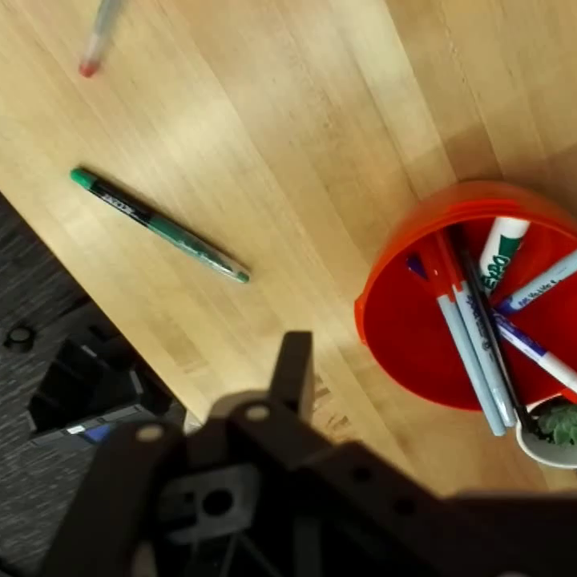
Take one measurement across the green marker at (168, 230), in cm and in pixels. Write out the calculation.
Physical size ≈ 13.6 cm
Edges: (71, 171), (249, 279)
Size in the image = √((249 - 71)² + (279 - 171)²) = 208 px
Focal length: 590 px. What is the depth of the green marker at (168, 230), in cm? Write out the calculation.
Depth = focal length × physical size / size in the image = 590 × 13.6 / 208 = 38.6 cm
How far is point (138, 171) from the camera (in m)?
0.390
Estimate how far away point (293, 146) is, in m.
0.366
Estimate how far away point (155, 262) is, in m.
0.433
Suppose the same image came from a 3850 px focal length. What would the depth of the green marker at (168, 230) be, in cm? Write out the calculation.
Depth = focal length × physical size / size in the image = 3850 × 13.6 / 208 = 251.7 cm
